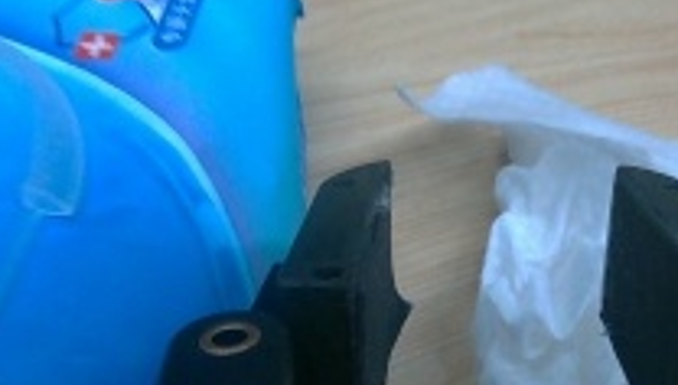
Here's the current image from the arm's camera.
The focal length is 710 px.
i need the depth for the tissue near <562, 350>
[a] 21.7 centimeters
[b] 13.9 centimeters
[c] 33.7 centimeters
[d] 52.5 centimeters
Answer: [b] 13.9 centimeters
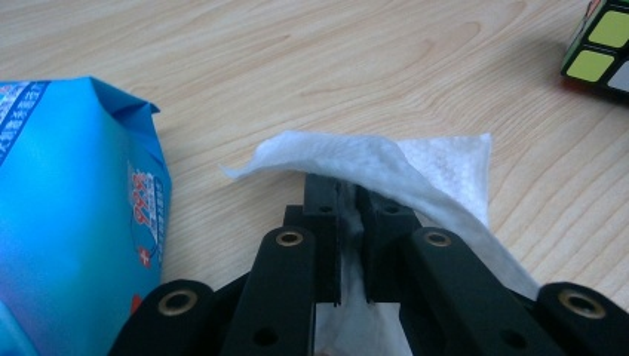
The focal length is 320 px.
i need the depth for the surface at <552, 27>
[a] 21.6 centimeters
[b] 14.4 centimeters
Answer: [a] 21.6 centimeters
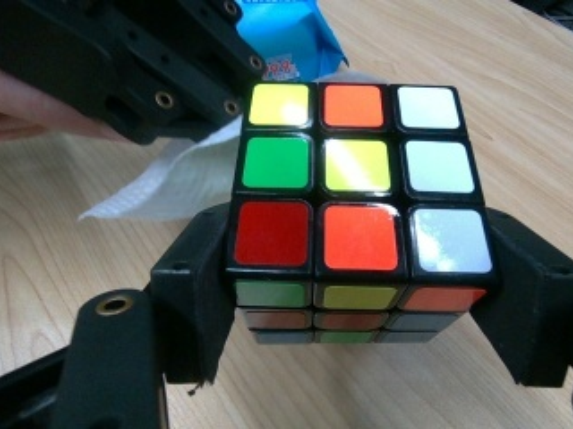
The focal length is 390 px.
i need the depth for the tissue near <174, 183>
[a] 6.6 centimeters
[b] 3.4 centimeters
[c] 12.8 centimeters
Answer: [c] 12.8 centimeters
